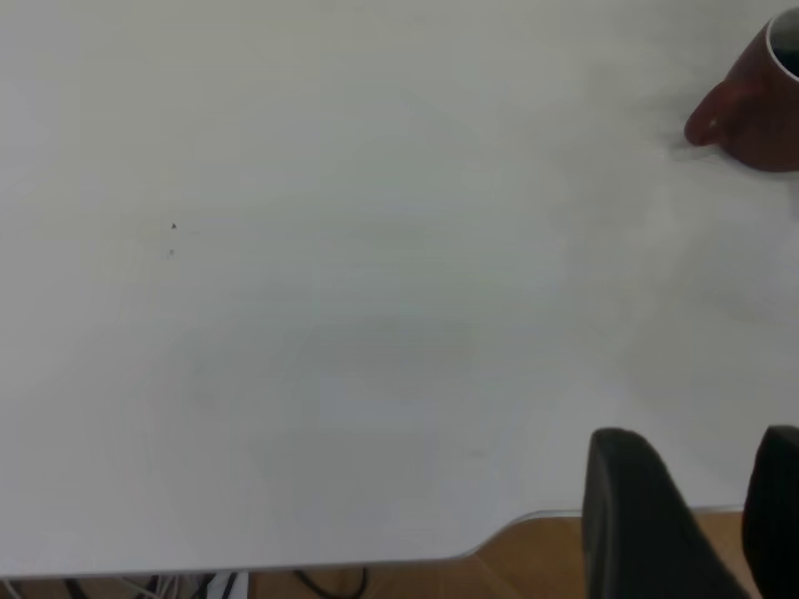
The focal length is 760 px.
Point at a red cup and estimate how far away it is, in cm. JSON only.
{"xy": [747, 115], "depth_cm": 53.7}
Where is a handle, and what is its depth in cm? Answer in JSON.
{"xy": [719, 105], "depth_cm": 52.7}
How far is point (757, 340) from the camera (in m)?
0.52
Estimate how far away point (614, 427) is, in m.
0.49
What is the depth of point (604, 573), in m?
0.08
